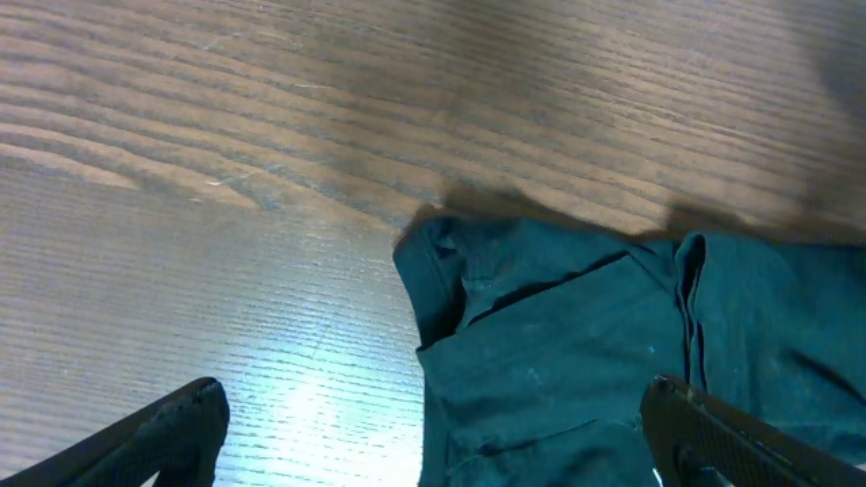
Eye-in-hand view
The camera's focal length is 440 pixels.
Input: left or right for the dark garment near x=563, y=311
Tell me briefly.
Output: Looks like right.
Input: how far do I still have to push forward to be even with the dark garment near x=563, y=311
Tell me briefly.
Output: Around 11.9 cm forward.
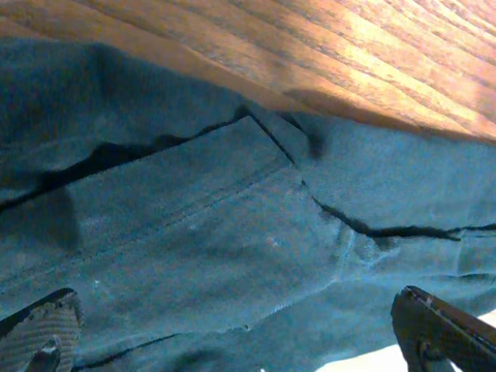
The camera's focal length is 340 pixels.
Input: how far do I still have to push forward to be even with the dark garment near x=237, y=222
Tell me briefly.
Output: Around 4.5 cm forward.
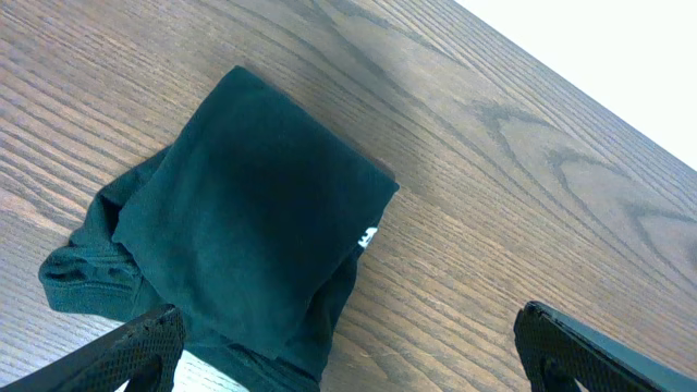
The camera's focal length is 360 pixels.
Input: how far do I still have to push forward to be even with the dark garment near x=221, y=233
Tell me briefly.
Output: Around 11.6 cm forward.
